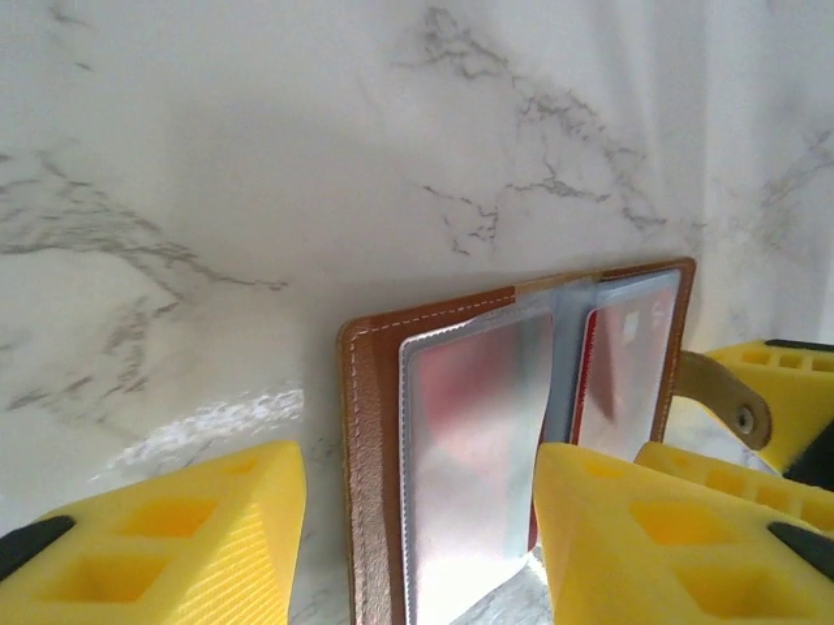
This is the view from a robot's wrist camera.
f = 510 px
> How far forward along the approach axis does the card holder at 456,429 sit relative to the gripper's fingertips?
Roughly 3.4 centimeters.
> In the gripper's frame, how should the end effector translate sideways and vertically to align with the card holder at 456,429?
Right: 0.9 centimeters, then down: 2.1 centimeters.
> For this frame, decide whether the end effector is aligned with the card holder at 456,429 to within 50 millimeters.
Yep.
